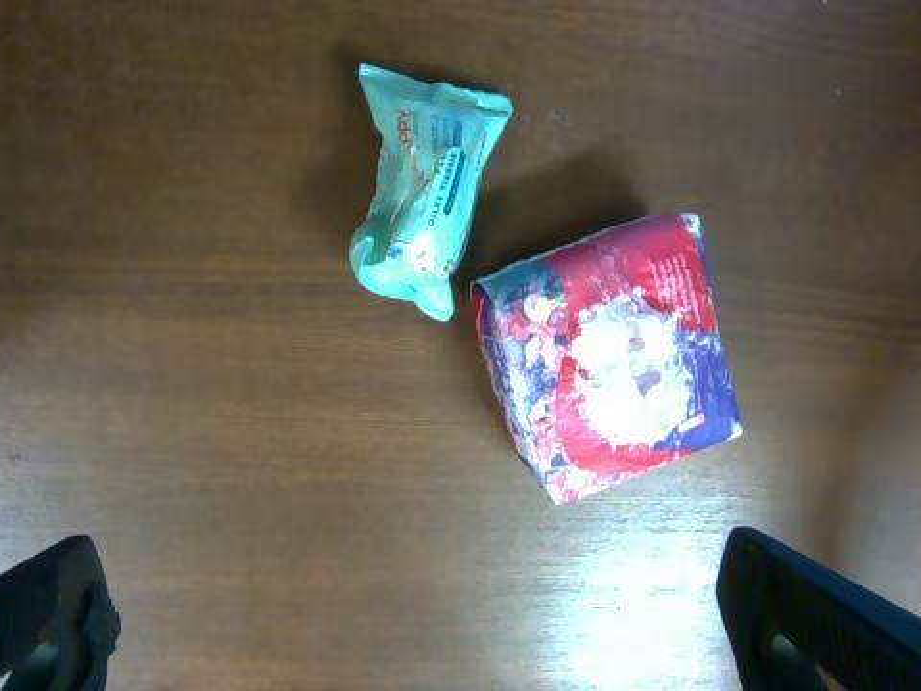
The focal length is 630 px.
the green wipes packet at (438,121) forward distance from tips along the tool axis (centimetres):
25.9
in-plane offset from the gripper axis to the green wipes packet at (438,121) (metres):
0.011 to the right / 0.036 up
